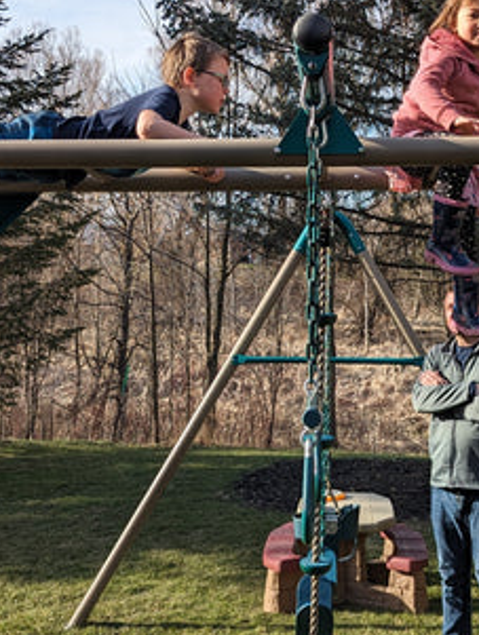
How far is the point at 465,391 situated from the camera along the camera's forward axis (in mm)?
3795

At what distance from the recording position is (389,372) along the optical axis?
19.0 m

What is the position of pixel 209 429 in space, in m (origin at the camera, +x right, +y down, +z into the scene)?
(-0.41, 1.62, 14.10)

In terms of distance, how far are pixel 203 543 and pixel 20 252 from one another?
15.7ft

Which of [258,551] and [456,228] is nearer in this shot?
[456,228]

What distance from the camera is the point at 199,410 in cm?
489

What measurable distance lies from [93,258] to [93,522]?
1402 centimetres

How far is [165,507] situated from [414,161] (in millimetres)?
5655

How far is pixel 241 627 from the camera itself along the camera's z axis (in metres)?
4.93

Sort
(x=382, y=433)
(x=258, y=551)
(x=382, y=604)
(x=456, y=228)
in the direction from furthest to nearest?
(x=382, y=433), (x=258, y=551), (x=382, y=604), (x=456, y=228)

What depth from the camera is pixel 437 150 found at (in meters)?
2.24

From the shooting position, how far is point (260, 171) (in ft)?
11.0

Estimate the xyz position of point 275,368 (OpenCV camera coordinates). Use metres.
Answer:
(0.63, 0.83, 15.99)

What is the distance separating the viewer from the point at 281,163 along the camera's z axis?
233cm

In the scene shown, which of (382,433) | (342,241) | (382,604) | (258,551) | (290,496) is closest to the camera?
(382,604)

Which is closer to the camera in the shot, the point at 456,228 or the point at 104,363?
the point at 456,228

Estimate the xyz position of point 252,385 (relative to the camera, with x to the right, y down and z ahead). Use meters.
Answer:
(0.25, 1.17, 16.80)

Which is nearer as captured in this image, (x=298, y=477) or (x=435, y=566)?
(x=435, y=566)

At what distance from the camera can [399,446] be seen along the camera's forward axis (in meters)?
15.5

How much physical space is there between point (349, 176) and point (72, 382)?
18.6 metres

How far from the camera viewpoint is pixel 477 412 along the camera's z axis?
3.74 meters

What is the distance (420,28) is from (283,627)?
17.6 feet

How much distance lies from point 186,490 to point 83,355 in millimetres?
11312
